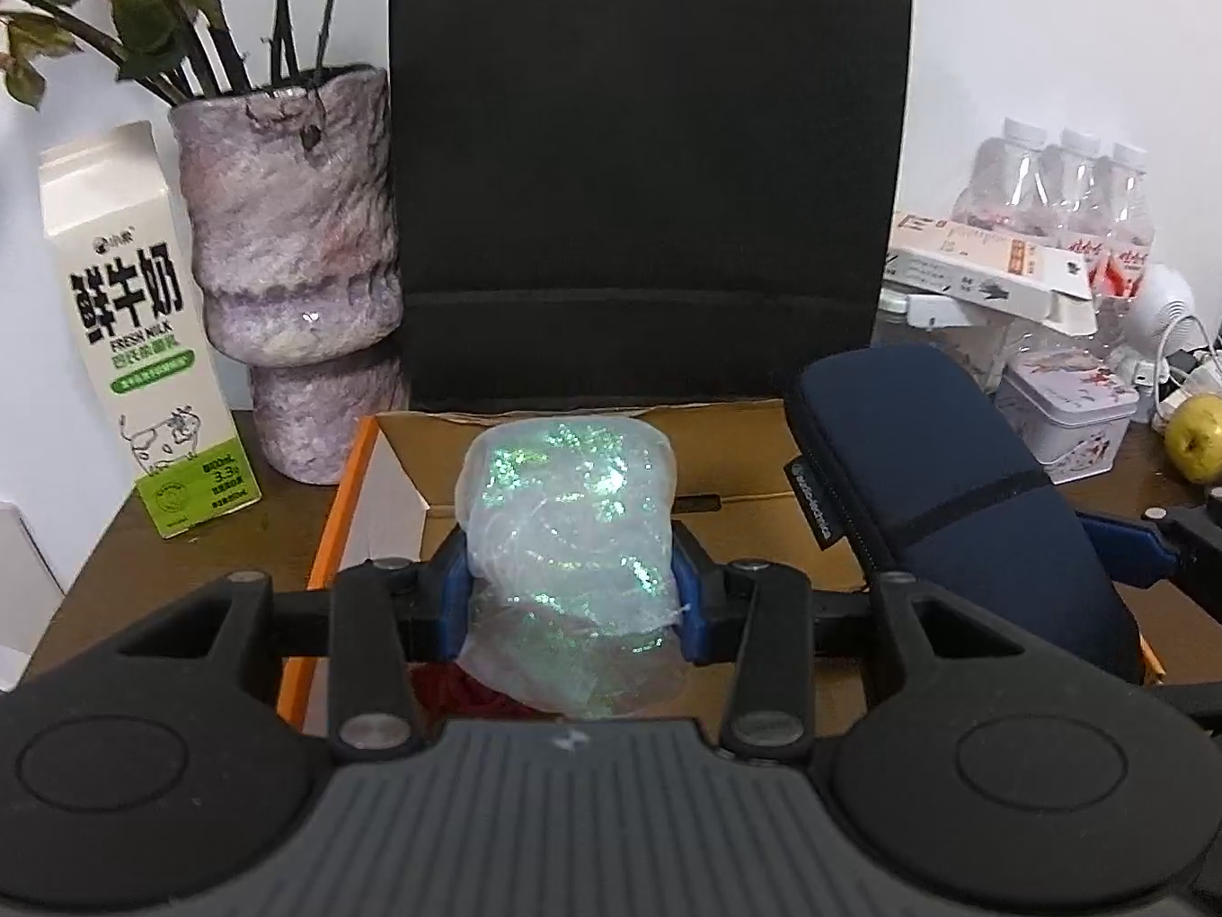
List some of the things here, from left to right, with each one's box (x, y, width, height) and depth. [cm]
- white milk carton: [40, 121, 221, 417], 29.0 cm
- gray stone vase: [170, 67, 236, 417], 30.0 cm
- orange cardboard box: [279, 401, 586, 338], 33.7 cm
- white cardboard box: [884, 210, 212, 126], 31.5 cm
- clear plastic bottle: [952, 119, 98, 121], 39.6 cm
- clear plastic bottle: [1042, 129, 69, 157], 40.4 cm
- clear plastic bottle: [1096, 143, 59, 156], 39.2 cm

